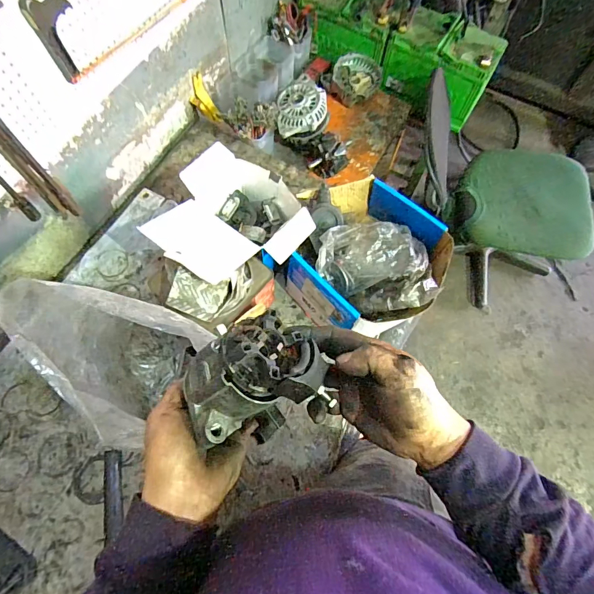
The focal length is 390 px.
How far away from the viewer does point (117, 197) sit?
0.94 meters

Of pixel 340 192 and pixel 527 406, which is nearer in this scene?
pixel 340 192

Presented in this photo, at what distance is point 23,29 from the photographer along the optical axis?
1.809 ft

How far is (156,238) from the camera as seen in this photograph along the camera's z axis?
2.157 feet

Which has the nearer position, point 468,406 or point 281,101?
point 281,101

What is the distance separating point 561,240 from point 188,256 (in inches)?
45.65

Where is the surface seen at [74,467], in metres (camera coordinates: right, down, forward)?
(-0.410, 0.312, 0.718)

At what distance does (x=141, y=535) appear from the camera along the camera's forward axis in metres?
0.30

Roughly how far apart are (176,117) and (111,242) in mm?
370

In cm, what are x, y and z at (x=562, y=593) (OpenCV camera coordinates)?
(18.5, 20.6, 27.2)

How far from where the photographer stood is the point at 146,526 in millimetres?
299

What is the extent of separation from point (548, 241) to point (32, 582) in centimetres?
150.8

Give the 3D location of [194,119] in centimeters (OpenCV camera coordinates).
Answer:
(-27.2, -47.1, 103.6)

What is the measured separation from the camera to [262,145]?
1.01 meters

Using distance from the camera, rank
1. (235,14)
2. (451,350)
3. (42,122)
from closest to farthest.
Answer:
(42,122), (235,14), (451,350)

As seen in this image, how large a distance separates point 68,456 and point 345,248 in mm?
647

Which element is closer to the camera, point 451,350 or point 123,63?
point 123,63

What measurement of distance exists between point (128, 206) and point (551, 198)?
1253 millimetres

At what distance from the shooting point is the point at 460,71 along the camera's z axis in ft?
3.56

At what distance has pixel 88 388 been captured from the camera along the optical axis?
0.55 meters

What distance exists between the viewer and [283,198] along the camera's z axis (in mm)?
802

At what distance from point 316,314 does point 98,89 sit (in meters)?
0.60

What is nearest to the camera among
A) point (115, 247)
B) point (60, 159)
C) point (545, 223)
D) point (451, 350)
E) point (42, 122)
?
point (42, 122)
